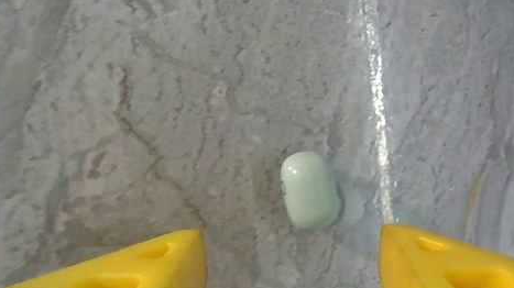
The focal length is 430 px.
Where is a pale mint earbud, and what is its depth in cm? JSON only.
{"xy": [310, 194], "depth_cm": 12.4}
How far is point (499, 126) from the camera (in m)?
0.15
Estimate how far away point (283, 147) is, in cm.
12.4
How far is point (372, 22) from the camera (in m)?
0.14
